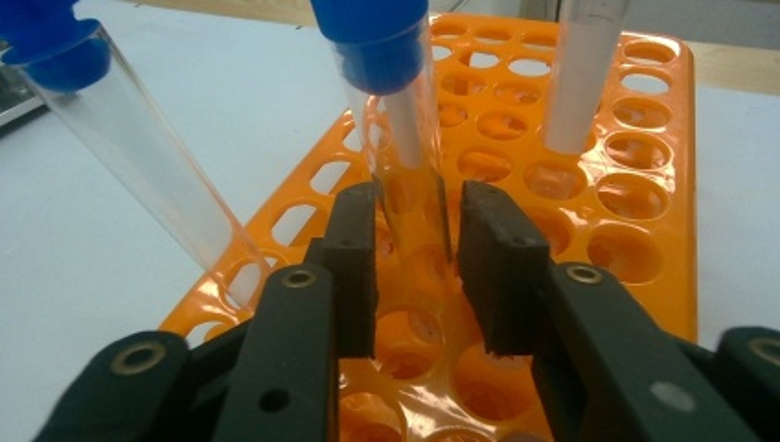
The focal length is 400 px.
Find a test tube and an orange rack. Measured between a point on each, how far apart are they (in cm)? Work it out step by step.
Test tube: pixel (63, 54), depth ≈ 6.0 cm
Orange rack: pixel (607, 201), depth ≈ 12.3 cm
Difference in the image plane ≈ 11.8 cm
Depth difference = 12.3 − 6.0 = 6.3 cm
Total distance = √(difference in the image plane² + depth difference²) = √(11.8² + 6.3²) = 13.4 cm
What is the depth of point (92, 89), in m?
0.065
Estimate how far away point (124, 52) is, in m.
0.330
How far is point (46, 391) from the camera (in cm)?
14.6
